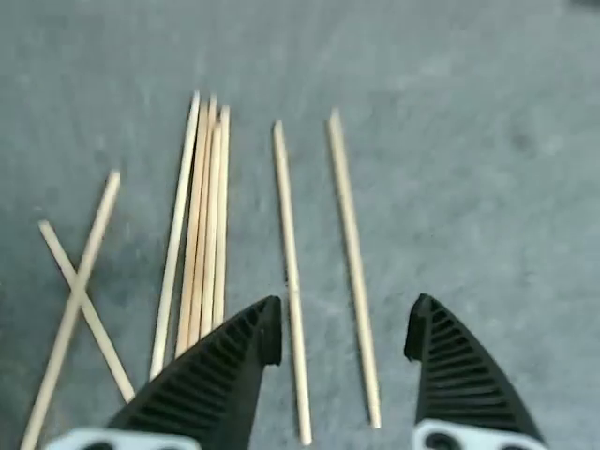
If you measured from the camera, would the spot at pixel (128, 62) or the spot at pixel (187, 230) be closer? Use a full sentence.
Of the spot at pixel (128, 62) and the spot at pixel (187, 230), nearest the camera position is the spot at pixel (187, 230).
